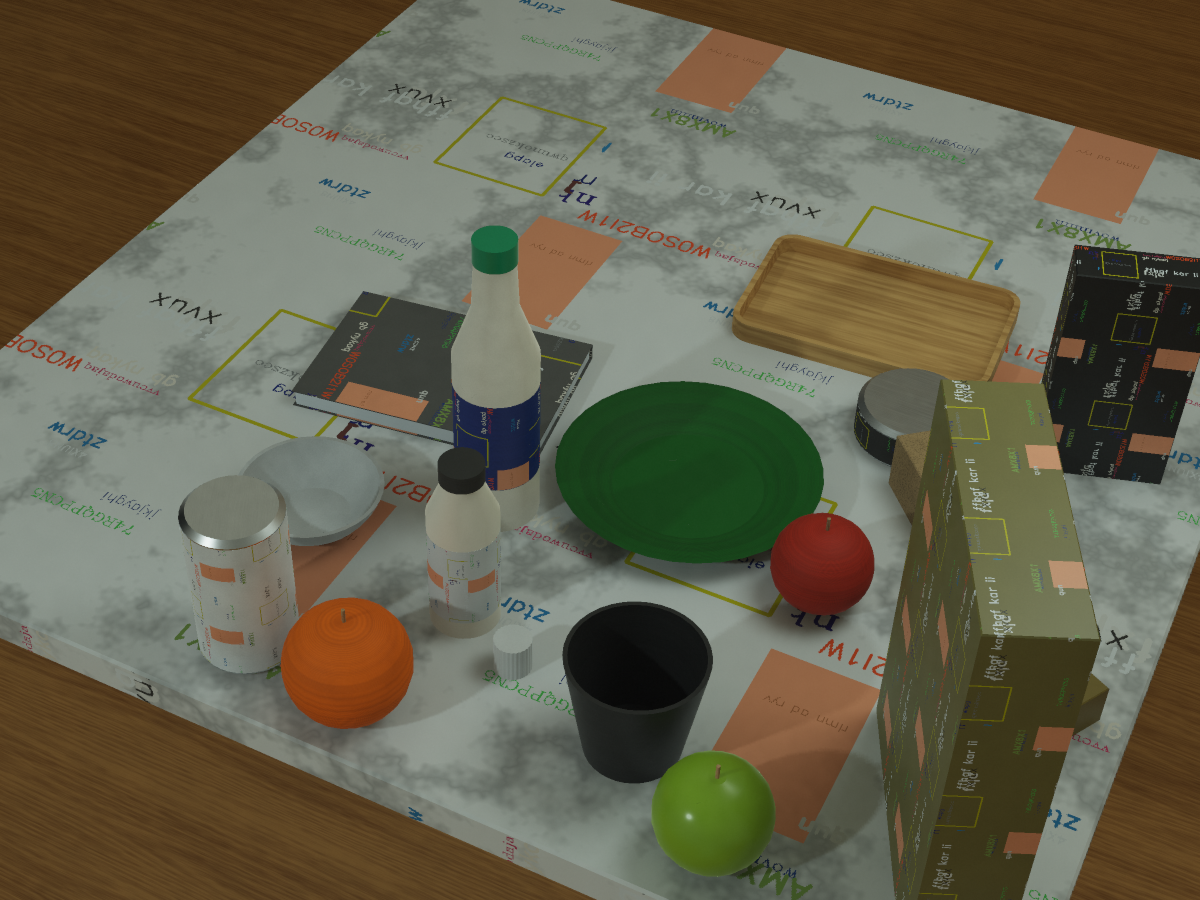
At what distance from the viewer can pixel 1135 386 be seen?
1.332 meters

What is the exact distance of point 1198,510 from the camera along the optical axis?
4.493ft

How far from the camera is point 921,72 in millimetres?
3234

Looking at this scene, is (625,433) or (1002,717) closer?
(1002,717)

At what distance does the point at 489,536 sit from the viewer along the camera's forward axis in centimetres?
120.3

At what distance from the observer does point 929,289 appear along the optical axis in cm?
155.3

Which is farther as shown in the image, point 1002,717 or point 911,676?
point 911,676

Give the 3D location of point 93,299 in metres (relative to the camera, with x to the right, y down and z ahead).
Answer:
(-0.406, -0.121, 1.516)

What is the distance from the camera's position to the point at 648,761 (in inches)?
45.31

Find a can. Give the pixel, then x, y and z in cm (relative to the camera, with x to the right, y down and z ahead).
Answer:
(239, 572), at (-22.1, 7.5, 116.0)

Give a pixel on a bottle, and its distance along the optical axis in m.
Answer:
(463, 547), 1.199 m

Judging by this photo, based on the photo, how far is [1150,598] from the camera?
1.302 metres

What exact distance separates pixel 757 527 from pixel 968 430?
344 millimetres

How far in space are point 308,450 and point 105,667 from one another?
8.49 inches

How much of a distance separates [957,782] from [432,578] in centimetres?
40.4

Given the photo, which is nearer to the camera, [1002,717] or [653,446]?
[1002,717]

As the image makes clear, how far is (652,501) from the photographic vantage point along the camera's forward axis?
4.442 ft

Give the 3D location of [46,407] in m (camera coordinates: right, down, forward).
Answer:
(-0.415, -0.032, 1.417)

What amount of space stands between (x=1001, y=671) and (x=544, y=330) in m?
0.670
